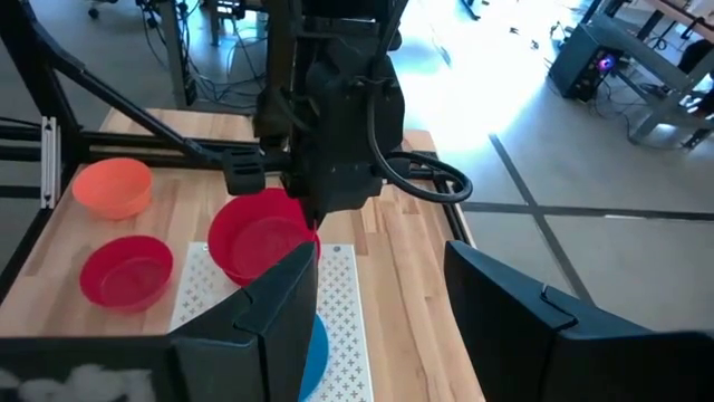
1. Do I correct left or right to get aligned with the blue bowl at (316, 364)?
left
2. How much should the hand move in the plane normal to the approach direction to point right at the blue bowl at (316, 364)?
Left: 5.0 cm and down: 22.5 cm.
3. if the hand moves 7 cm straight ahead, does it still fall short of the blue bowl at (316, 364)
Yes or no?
Yes.
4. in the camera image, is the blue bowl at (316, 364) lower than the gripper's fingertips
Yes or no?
Yes.
